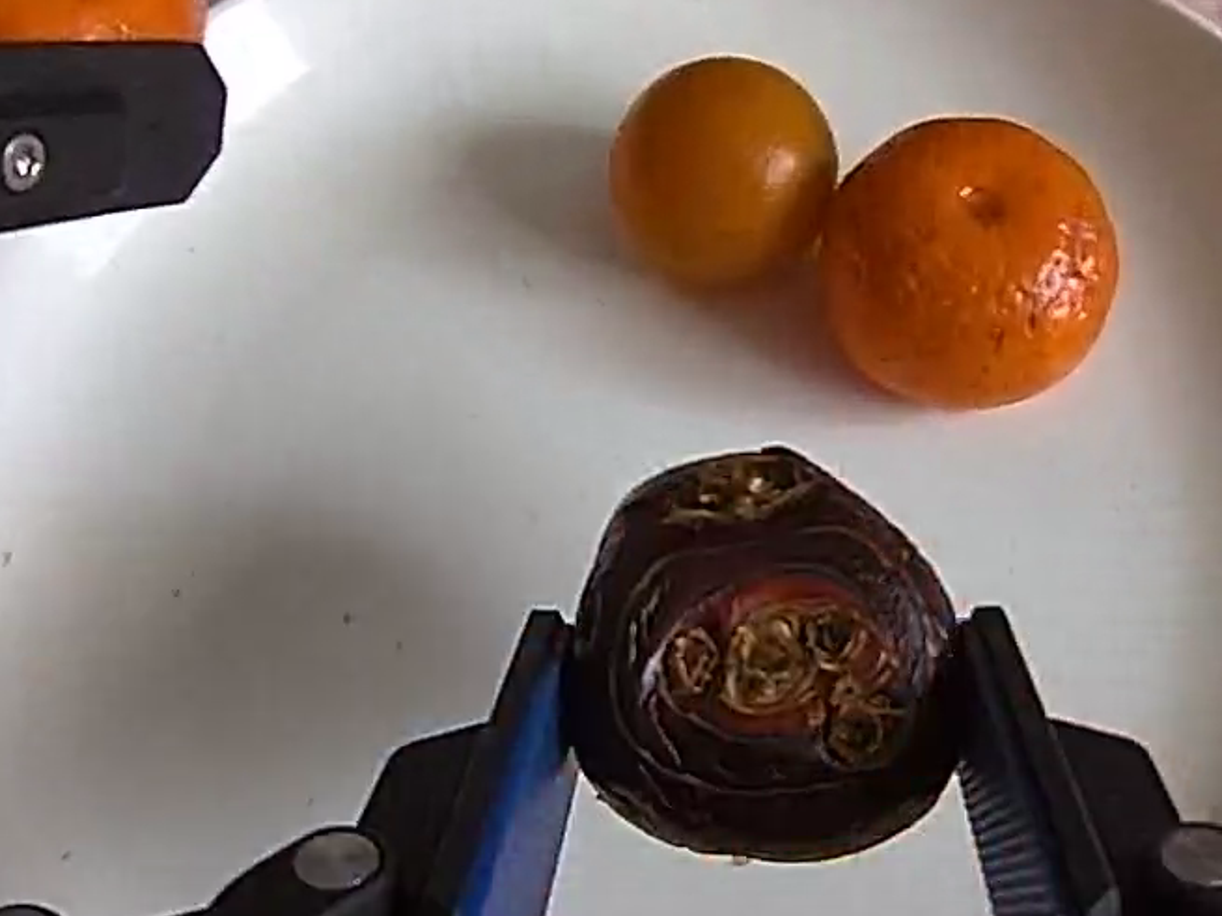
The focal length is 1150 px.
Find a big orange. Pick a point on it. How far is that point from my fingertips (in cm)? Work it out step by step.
Where the fingertips would meet: at (786, 670), depth ≈ 12.9 cm
Big orange: at (972, 258), depth ≈ 15.9 cm
Ahead = object depth − fingertip depth = 15.9 − 12.9 = 3.0 cm
Right of the fingertips ≈ 2.6 cm
Down from the fingertips ≈ -5.0 cm
Distance = √(ahead² + right² + down²) = √(3.0² + 2.6² + (-5.0)²) = 6.4 cm
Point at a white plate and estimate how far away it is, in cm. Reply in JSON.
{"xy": [267, 459], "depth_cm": 17.5}
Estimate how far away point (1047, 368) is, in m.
0.16
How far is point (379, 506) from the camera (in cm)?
17.2
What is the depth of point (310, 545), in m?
0.17
